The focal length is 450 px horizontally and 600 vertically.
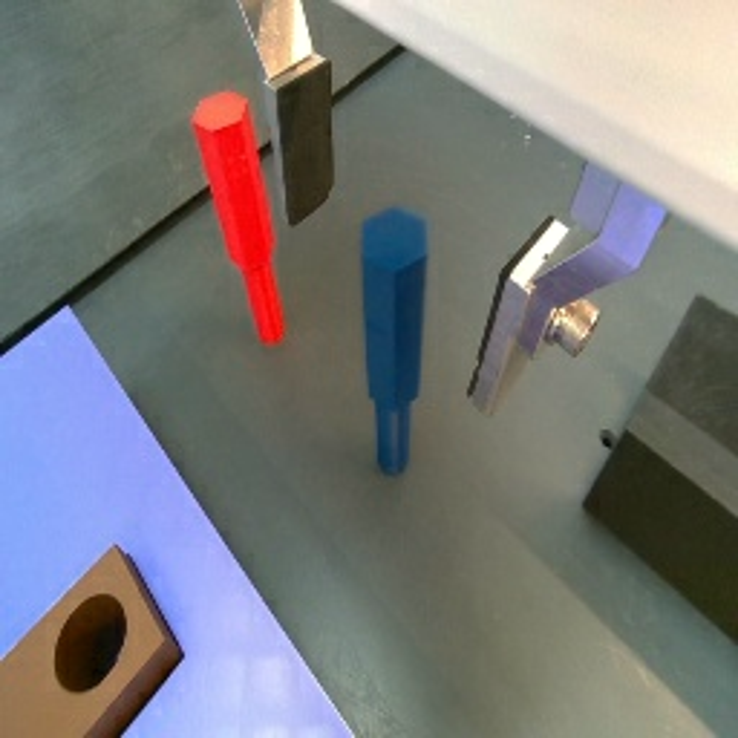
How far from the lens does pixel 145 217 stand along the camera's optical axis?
29.1 cm

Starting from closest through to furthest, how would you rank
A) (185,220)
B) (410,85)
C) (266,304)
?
(266,304), (185,220), (410,85)

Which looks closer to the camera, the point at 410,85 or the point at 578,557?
the point at 578,557

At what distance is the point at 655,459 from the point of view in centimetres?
15.7

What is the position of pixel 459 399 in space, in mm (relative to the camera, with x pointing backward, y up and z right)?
(-228, -10, 50)

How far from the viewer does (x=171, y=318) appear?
265 millimetres

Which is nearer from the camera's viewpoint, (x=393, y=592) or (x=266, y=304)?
(x=393, y=592)

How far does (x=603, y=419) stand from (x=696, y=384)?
4.0 centimetres

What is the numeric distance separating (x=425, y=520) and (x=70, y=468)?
0.460ft

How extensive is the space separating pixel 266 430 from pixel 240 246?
0.069 meters

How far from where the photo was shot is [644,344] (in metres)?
0.237

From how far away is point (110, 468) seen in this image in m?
0.159

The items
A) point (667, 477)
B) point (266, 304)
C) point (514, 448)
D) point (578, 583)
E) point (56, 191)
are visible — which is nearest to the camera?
point (667, 477)

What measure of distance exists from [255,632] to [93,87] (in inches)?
10.70

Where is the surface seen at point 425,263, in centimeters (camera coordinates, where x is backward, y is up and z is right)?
(-13.4, 2.4, 1.9)

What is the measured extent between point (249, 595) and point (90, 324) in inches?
7.75

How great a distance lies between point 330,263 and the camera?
0.279 m

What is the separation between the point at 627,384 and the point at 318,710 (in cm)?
19.1

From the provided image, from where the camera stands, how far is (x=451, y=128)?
341 mm

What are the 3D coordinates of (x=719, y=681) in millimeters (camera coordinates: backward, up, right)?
(-165, -85, 132)

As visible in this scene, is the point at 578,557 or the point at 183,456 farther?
the point at 183,456

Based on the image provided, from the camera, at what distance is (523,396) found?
0.744 feet

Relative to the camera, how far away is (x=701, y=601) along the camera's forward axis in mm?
172
